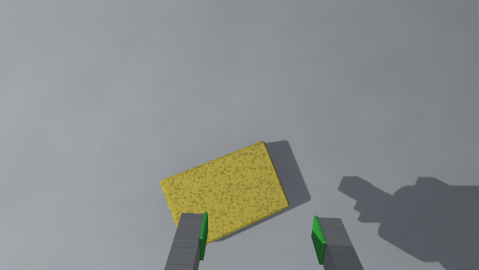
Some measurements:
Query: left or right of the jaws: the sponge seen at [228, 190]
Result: left
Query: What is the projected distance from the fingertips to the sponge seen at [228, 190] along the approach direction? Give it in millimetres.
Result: roughly 99 mm
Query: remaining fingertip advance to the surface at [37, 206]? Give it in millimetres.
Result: roughly 92 mm
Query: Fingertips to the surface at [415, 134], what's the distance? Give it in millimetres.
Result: roughly 260 mm
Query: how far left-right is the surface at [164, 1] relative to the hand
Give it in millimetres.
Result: 85 mm to the left
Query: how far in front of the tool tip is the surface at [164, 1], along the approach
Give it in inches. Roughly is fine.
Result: roughly 8 in
